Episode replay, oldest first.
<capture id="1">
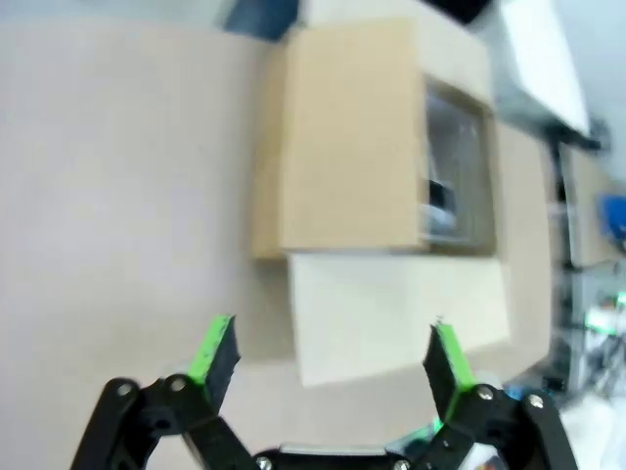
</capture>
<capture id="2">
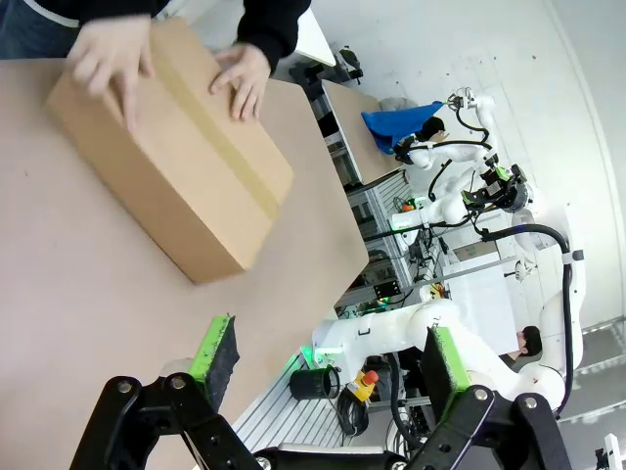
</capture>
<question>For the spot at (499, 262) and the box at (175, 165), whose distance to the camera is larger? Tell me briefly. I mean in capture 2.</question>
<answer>My answer is the spot at (499, 262).</answer>
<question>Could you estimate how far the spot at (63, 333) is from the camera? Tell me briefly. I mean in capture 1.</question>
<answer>Around 30.6 cm.</answer>
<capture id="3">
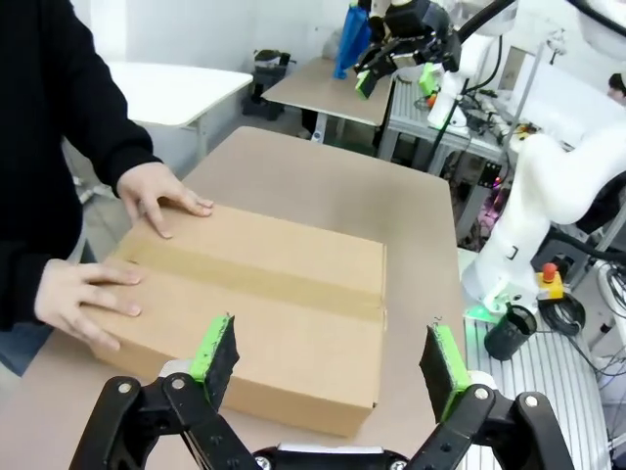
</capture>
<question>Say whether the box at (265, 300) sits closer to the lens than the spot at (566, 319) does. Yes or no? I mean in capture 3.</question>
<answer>Yes.</answer>
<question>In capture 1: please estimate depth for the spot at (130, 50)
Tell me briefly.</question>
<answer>About 36.0 cm from the camera.</answer>
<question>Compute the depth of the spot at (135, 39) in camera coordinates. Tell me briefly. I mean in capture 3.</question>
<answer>Around 154.2 cm.</answer>
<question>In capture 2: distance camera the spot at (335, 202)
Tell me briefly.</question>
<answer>Looks like 100.1 cm.</answer>
